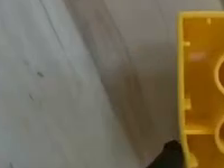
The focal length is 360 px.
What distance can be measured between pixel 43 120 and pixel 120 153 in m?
0.026

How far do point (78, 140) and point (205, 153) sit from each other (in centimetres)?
4.4

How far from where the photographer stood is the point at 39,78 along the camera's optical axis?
0.122m

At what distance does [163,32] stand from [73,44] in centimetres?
2.7

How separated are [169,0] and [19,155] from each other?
6.9cm

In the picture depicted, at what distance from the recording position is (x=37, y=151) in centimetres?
12.6

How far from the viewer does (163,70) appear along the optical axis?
114 mm

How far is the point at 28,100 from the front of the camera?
0.406 feet

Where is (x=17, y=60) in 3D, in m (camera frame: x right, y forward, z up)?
(-0.028, 0.122, 0.007)

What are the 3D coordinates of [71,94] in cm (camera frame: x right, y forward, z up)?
(-1.2, 12.1, -0.3)

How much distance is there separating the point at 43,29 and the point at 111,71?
24mm

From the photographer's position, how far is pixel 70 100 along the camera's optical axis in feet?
0.398

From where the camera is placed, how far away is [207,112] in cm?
9.4

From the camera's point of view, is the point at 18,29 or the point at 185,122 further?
the point at 18,29

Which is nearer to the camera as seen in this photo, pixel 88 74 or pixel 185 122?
pixel 185 122

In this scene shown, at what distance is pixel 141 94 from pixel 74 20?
30 millimetres

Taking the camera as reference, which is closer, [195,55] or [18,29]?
[195,55]

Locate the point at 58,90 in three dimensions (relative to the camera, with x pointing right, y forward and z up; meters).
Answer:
(-0.016, 0.121, -0.002)

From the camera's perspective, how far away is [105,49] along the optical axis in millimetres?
117

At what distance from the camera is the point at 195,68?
9.3cm

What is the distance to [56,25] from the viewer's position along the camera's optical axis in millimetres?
118
